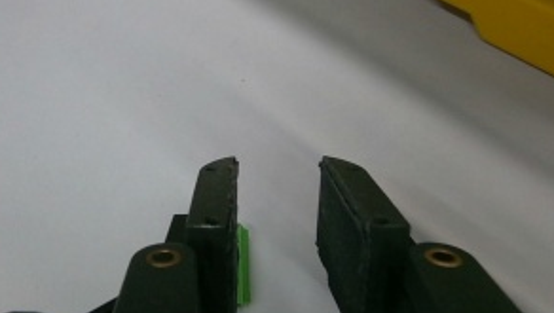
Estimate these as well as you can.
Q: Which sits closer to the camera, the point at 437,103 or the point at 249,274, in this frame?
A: the point at 249,274
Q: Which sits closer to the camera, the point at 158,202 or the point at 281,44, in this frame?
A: the point at 158,202
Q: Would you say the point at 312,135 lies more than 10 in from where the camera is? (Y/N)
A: N
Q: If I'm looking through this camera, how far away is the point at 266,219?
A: 5.4 in
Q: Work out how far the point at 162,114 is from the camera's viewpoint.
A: 6.2 in
